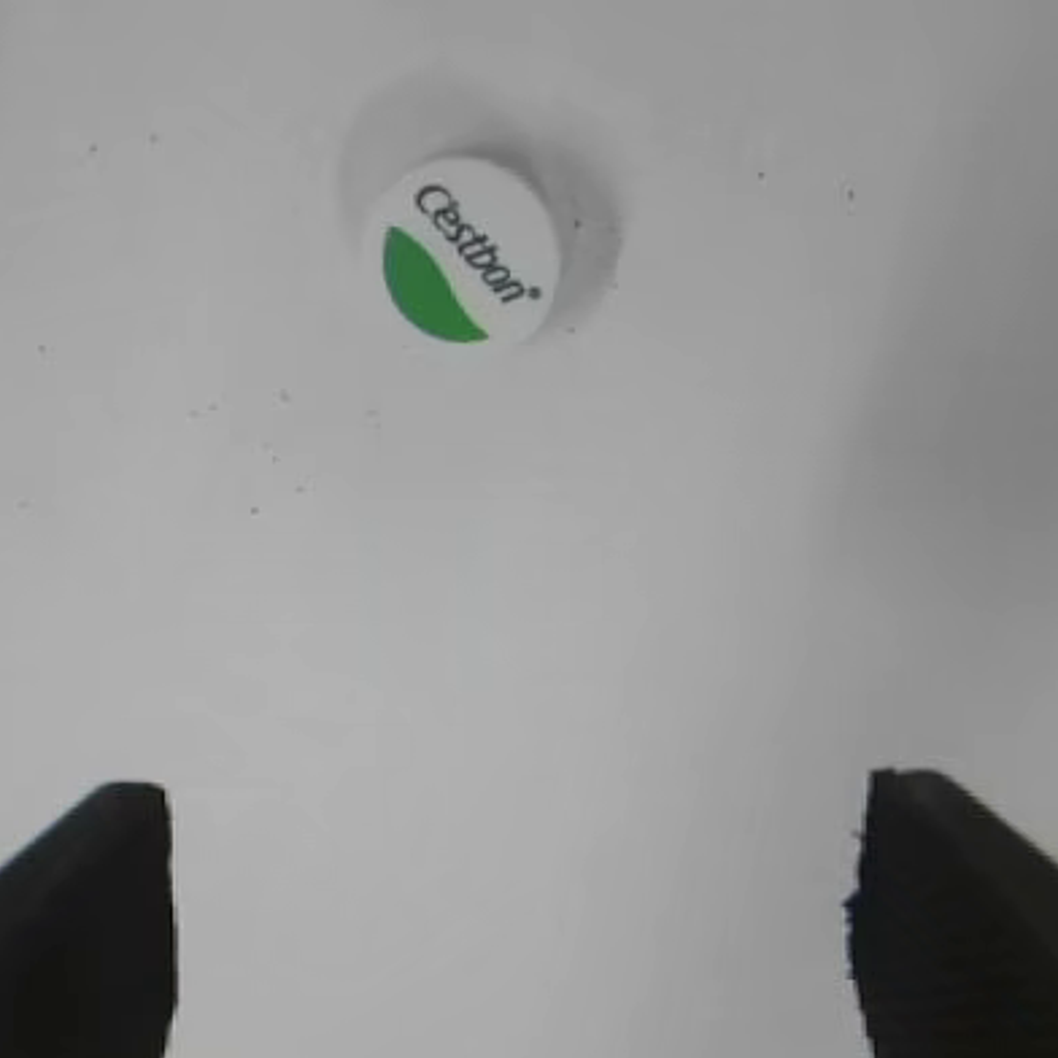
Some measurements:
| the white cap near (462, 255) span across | 2.9cm |
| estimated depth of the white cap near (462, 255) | 19.6cm |
